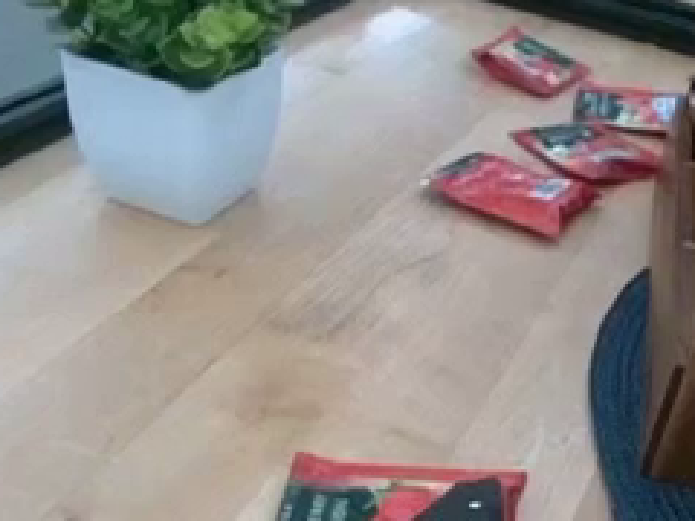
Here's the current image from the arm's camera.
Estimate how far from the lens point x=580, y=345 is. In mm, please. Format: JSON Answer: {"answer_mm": 374}
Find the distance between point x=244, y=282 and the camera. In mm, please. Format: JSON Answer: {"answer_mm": 403}
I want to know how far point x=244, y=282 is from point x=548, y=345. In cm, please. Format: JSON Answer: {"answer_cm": 12.8}
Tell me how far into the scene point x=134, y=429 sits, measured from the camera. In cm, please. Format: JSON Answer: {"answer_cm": 32.7}
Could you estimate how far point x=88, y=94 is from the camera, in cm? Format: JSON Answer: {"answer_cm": 41.6}
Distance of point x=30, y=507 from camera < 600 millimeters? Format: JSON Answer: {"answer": true}
